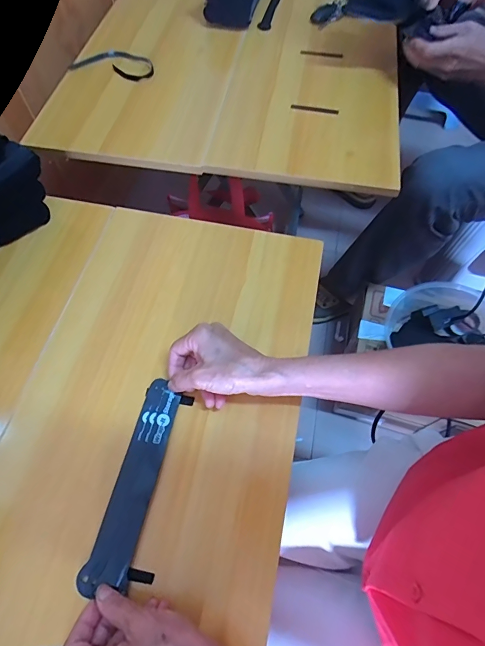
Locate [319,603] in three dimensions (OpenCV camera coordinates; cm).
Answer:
(8.4, 30.5, 40.7)

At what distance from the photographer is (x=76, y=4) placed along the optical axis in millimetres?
804

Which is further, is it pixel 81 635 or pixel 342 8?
pixel 342 8

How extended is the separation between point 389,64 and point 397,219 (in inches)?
11.96

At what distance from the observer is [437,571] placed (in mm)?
292

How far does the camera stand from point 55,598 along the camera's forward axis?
1.070 feet

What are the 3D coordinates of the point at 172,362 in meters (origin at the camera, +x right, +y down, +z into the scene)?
(-0.074, 0.042, 0.401)

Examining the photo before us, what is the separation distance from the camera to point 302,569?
43.6 centimetres

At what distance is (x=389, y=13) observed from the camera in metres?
0.61

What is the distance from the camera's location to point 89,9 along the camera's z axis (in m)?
0.84

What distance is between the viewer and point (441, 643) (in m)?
0.26

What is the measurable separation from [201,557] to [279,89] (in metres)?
0.69

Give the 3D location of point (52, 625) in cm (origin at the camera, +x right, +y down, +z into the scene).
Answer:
(-16.0, 25.5, 31.6)

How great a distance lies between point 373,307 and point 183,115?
54.9 centimetres

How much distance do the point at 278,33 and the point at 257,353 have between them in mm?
685

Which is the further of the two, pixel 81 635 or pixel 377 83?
pixel 377 83

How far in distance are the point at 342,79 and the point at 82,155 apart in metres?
0.47

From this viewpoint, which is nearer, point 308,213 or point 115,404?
point 115,404

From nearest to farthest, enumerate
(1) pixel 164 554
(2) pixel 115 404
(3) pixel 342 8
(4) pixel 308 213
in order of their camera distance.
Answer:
(1) pixel 164 554 < (2) pixel 115 404 < (3) pixel 342 8 < (4) pixel 308 213

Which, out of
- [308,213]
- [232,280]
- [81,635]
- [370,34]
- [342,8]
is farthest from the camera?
[308,213]

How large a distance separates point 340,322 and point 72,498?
0.79 metres

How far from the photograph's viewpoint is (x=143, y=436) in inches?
15.10

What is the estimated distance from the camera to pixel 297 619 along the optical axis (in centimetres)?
38.1
